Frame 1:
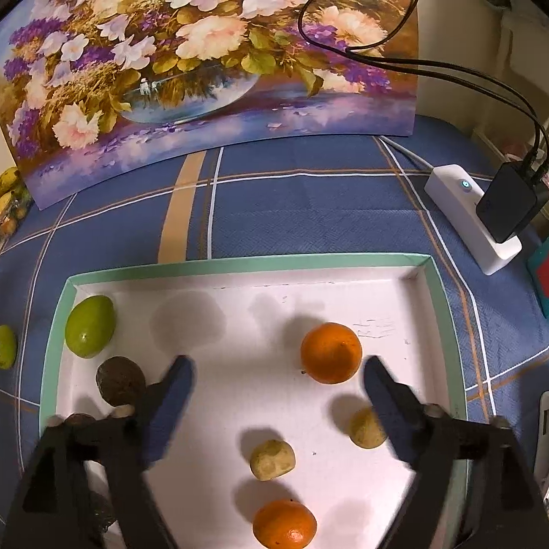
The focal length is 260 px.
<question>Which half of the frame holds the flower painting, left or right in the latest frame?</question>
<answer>left</answer>
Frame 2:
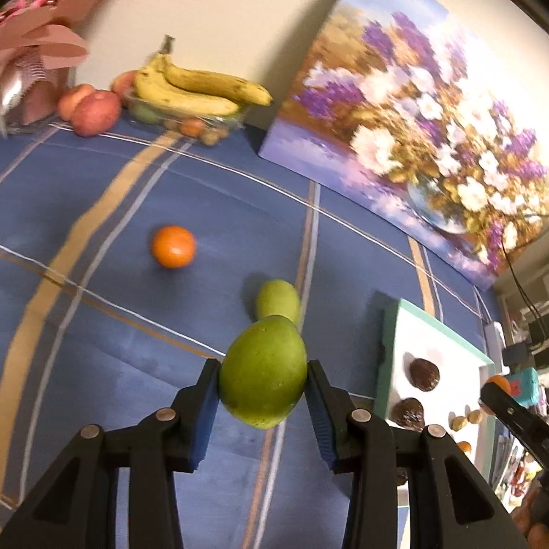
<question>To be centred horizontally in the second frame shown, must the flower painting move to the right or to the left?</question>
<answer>left</answer>
